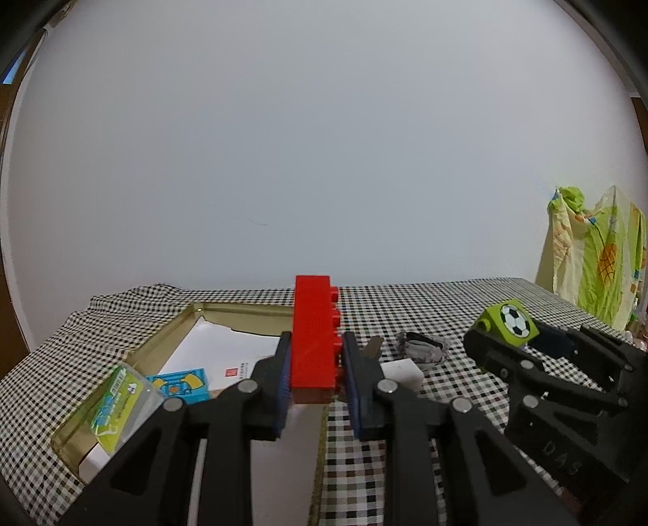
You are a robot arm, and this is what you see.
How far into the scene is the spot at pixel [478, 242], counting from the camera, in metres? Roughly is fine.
approximately 0.49 m
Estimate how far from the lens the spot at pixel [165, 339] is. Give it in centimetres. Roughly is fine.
approximately 23 cm
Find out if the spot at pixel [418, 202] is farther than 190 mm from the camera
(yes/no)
yes
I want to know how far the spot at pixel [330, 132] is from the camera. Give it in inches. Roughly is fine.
approximately 16 in
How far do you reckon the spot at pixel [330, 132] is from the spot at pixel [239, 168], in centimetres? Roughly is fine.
approximately 18 cm
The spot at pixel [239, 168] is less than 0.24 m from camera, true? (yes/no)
no
